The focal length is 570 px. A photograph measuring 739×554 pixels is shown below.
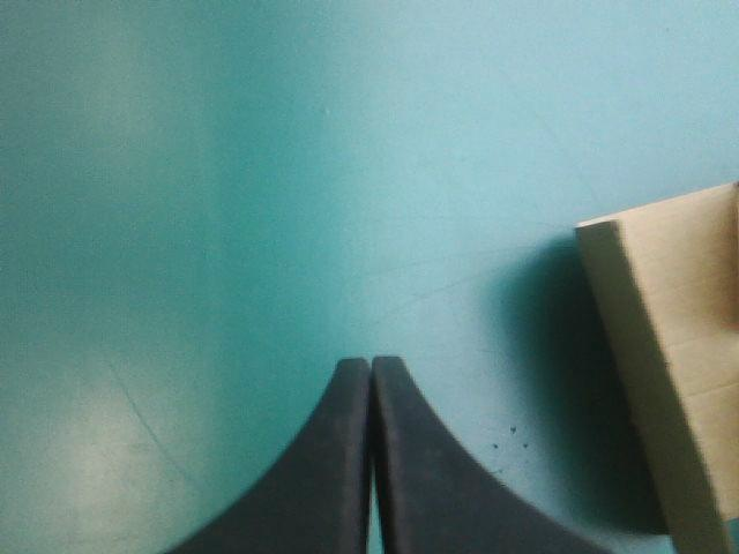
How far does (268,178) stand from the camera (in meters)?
0.343

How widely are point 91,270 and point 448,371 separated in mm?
212

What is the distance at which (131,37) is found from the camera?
358 mm

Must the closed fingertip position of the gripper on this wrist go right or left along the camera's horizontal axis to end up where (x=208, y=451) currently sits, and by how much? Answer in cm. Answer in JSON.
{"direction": "left", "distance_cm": 8.7}

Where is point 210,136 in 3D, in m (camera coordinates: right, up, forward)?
(-0.093, 0.068, 0.347)

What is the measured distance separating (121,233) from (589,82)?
0.299 m

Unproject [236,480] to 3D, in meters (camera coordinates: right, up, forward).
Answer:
(-0.069, -0.125, 0.310)

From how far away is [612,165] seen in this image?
0.351m

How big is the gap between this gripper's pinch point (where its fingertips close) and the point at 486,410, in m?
0.219

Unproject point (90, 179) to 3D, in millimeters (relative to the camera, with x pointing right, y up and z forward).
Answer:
(-162, 41, 340)

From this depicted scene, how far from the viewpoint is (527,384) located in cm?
32.3

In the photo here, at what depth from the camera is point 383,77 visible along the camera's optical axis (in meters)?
0.358

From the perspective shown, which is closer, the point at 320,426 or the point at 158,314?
the point at 320,426

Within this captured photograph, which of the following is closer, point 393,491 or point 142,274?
point 393,491

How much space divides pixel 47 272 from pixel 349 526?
0.320m

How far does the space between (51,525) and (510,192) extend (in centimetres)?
31.3

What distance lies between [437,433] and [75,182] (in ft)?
1.044

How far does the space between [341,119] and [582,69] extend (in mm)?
156

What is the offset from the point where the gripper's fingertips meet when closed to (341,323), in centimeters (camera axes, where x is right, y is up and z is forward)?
(-1.5, -1.2, 20.7)

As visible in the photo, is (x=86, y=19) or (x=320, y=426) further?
(x=86, y=19)

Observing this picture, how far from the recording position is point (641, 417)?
0.308m

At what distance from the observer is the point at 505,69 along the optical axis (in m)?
0.361

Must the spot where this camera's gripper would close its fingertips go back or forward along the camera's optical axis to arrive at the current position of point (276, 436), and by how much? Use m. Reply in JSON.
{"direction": "forward", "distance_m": 0.194}

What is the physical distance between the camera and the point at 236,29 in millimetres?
361

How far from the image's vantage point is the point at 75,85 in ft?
1.152
